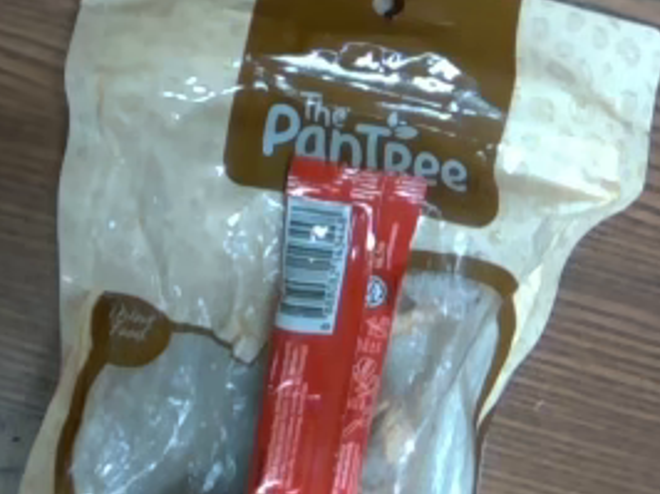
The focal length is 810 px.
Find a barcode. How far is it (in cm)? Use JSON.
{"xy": [318, 219], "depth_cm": 19.6}
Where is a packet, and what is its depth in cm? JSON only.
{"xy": [259, 58], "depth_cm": 20.3}
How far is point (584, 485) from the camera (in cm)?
24.6
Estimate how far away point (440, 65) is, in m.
0.205
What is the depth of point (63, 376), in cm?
22.3
